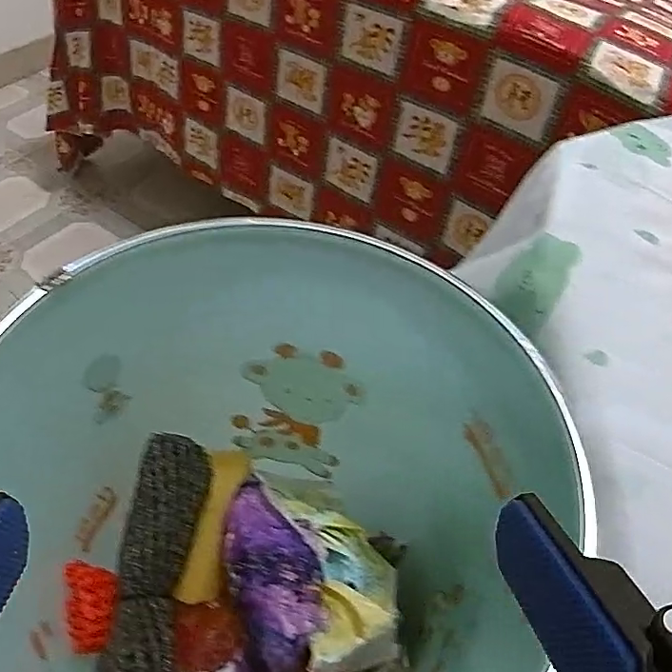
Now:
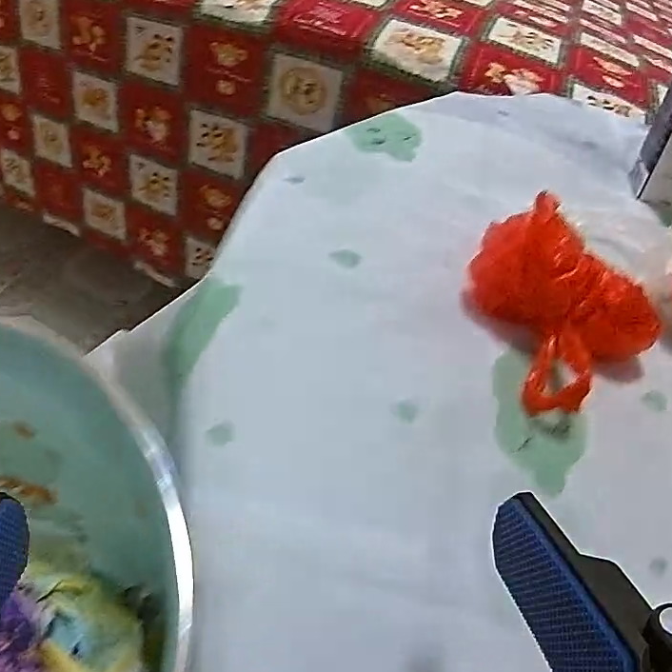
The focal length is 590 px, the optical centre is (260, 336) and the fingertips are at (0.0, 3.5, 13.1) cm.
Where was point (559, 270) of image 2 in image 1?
out of view
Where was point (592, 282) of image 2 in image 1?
out of view
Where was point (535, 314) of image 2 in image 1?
out of view
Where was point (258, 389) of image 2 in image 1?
[616, 327]
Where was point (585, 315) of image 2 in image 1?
out of view
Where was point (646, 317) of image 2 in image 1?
out of view
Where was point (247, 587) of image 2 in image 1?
[643, 483]
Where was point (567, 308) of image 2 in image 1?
out of view
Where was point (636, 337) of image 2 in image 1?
out of view
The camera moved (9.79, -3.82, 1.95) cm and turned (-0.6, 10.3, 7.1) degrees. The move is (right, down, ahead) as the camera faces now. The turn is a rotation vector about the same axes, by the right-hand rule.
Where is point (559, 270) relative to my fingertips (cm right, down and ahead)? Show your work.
Same point in image 1: out of view, so can't triangulate
Depth ≈ 21.1 cm
Right of the camera ≈ 11.8 cm
Down from the camera ≈ -2.6 cm
Offset = (right, down, depth) − fingertips = (11.8, -2.6, 21.1) − (0.0, 3.5, 13.1) = (11.8, -6.1, 8.0) cm
If I closed now, would that point be between the fingertips? no
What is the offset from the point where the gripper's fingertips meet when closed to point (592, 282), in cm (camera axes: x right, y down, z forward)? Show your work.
Same point in image 1: out of view, so can't triangulate
Depth ≈ 21.6 cm
Right of the camera ≈ 13.8 cm
Down from the camera ≈ -2.3 cm
Offset = (right, down, depth) − fingertips = (13.8, -2.3, 21.6) − (0.0, 3.5, 13.1) = (13.8, -5.8, 8.5) cm
If I closed now, would that point be between the fingertips? no
